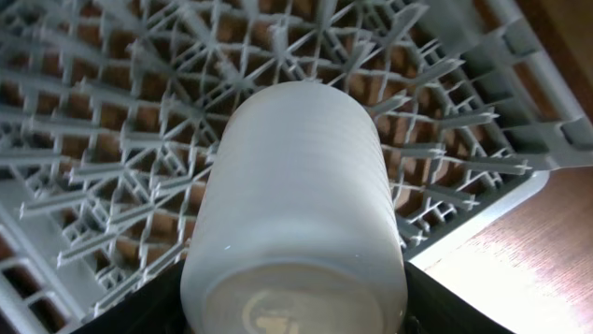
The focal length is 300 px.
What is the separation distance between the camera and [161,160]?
33.7 cm

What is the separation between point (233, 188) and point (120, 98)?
31.3 cm

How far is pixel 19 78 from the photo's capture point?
1.073ft

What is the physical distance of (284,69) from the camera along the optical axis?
0.33 metres

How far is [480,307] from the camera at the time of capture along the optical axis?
37.3 cm

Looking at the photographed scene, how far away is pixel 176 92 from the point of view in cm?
33.4

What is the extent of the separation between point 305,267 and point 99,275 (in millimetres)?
371

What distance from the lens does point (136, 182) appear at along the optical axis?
33.8 cm

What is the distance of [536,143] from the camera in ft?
1.01

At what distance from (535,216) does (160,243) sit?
44.8 cm

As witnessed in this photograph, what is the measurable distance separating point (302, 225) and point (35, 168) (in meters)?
0.39

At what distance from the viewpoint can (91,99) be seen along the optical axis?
0.33 metres

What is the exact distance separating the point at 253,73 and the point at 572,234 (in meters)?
0.43

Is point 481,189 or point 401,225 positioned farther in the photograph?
point 481,189

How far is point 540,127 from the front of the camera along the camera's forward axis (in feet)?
0.95

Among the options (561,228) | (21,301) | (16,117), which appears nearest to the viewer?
(21,301)

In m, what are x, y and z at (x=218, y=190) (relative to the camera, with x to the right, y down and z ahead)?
(-0.022, 0.007, 0.087)

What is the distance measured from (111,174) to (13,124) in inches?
4.62

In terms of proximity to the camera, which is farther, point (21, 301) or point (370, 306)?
point (21, 301)

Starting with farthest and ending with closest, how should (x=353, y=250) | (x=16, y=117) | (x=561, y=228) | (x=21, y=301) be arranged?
(x=561, y=228) > (x=16, y=117) > (x=21, y=301) > (x=353, y=250)

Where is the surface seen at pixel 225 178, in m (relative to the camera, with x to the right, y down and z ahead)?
(-0.021, 0.003, 0.089)

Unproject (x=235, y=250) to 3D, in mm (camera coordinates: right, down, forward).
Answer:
(-14, 19, 68)

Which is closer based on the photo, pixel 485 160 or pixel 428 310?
pixel 428 310
